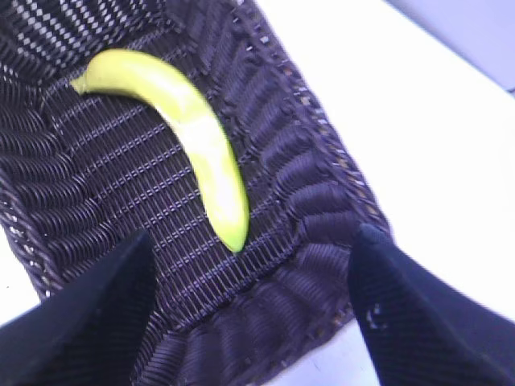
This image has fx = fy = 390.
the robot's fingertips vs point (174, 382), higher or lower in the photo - Higher.
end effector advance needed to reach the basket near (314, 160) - 15 cm.
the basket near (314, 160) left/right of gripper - Right.
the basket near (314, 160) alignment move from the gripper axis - 4 cm right, 3 cm down.
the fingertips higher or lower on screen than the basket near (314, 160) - Lower.
